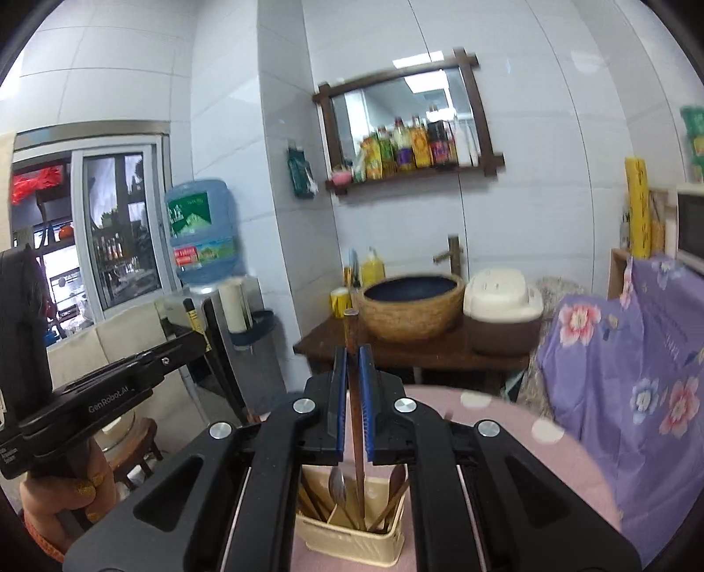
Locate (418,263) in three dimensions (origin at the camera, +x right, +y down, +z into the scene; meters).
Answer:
(0.289, -0.092, 1.164)

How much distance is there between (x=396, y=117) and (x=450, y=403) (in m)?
1.106

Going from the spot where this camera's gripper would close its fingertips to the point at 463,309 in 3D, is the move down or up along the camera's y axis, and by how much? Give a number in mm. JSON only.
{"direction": "down", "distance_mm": 34}

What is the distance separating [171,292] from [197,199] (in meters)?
0.462

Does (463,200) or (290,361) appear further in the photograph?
(290,361)

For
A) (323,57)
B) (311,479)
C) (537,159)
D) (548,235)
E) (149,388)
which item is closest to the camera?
(149,388)

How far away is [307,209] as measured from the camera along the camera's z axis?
1.087 m

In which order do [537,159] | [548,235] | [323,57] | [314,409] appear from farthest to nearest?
[323,57] → [548,235] → [537,159] → [314,409]

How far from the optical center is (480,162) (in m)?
0.874

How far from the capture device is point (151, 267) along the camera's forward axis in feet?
3.159

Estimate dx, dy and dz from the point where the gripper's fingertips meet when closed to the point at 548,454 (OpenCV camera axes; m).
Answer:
(0.345, 0.265, 0.180)

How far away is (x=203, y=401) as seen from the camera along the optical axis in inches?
40.45

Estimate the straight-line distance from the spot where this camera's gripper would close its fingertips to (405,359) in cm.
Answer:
69.4

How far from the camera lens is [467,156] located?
0.874 meters

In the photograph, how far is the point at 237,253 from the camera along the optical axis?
1.028 meters

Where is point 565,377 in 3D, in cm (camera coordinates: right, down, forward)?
(56.4, 24.7, 51.9)

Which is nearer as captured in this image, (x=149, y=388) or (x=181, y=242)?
(x=149, y=388)

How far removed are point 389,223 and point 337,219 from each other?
0.846 ft

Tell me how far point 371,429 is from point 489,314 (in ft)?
2.108

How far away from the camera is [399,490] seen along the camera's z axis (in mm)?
208

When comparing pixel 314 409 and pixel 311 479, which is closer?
pixel 314 409

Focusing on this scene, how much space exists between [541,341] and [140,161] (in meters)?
1.671

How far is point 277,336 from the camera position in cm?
109.0

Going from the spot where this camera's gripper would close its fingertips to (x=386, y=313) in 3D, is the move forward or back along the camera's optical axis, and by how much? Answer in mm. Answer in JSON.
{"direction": "forward", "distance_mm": 680}

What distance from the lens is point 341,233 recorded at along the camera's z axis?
128.3 cm

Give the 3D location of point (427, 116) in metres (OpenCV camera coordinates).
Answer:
(0.296, -0.656, 0.885)

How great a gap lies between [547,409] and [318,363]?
864 mm
